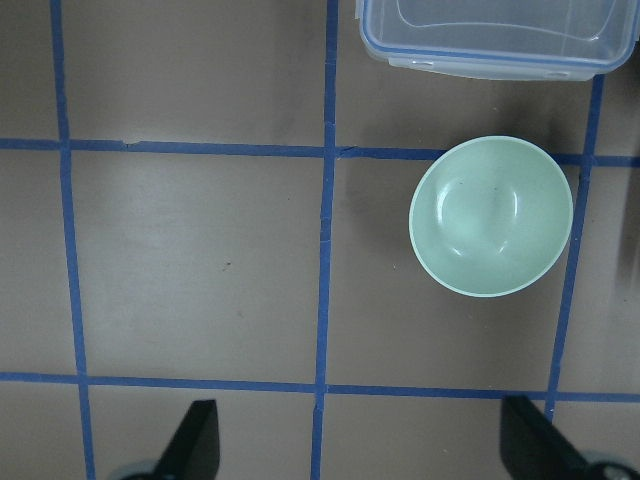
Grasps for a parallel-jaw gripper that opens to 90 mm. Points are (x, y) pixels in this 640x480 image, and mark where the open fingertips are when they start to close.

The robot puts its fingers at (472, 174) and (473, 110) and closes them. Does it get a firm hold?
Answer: Yes

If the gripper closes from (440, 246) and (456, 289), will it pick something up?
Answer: No

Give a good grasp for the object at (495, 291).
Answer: [[436, 289], [460, 246]]

